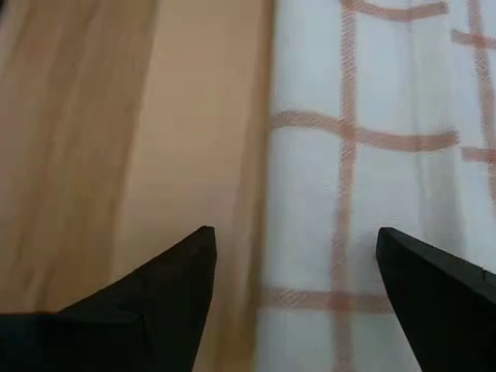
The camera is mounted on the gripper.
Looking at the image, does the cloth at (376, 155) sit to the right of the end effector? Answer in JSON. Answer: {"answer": true}
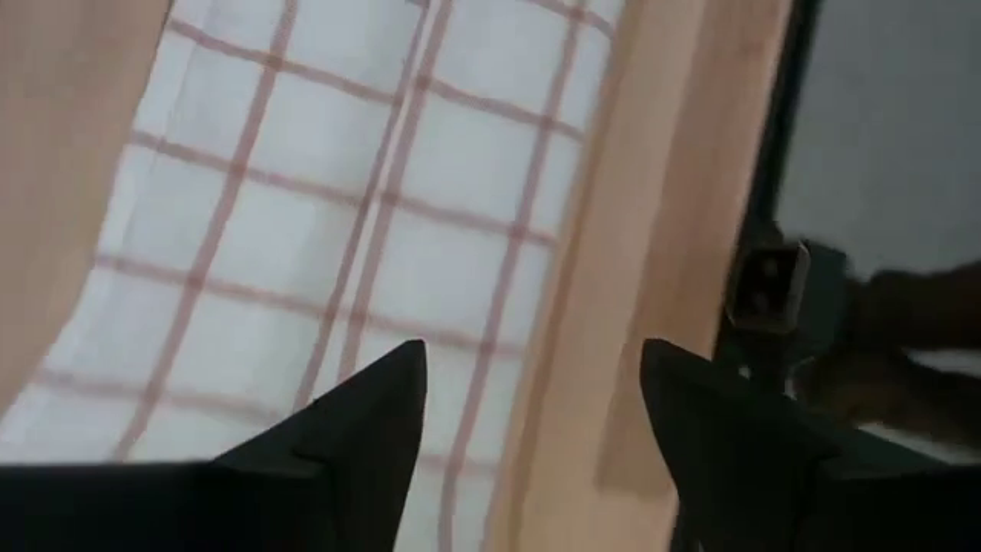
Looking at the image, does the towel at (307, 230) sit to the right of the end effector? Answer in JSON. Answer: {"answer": false}
